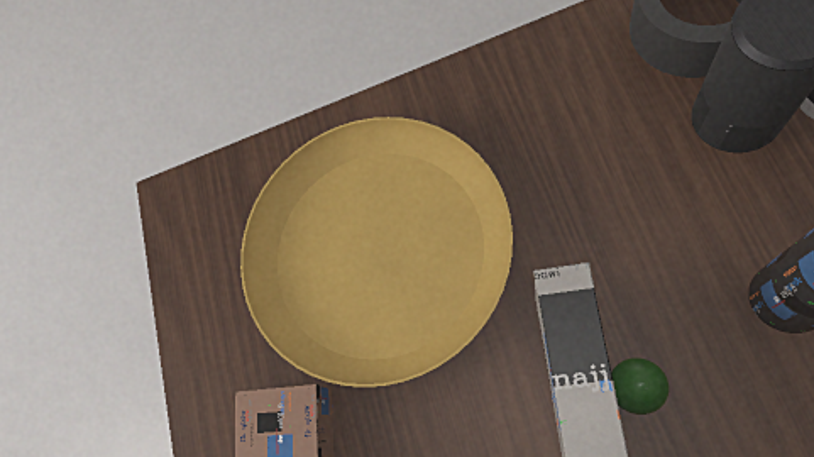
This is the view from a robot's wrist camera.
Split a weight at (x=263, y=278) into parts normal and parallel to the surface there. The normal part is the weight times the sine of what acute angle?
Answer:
49°
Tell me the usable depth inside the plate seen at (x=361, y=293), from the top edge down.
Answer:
0.9 in
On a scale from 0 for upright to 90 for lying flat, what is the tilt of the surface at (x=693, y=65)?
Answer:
0°
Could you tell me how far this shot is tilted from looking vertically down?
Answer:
23°
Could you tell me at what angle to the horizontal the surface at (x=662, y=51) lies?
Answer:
90°
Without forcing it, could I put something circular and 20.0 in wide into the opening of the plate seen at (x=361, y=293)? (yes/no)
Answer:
no
